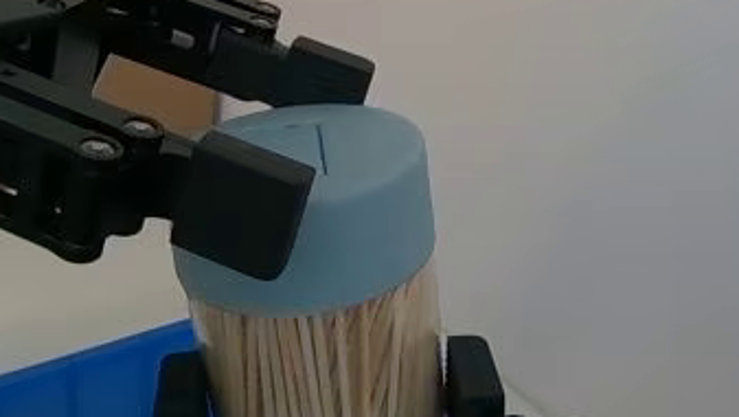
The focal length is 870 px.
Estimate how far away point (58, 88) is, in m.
0.134
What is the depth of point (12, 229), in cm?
12.9
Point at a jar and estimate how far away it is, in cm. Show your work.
Position in the image: (323, 354)
Edges: (201, 338), (439, 322)
Size in pixels = √((439 − 201)² + (338 − 322)²) = 239 px
Real size ≈ 4.1 cm
Distance from the camera = focal length × real size ÷ size in pixels = 870 × 4.1 ÷ 239 = 14.9 cm
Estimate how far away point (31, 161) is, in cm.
12.4
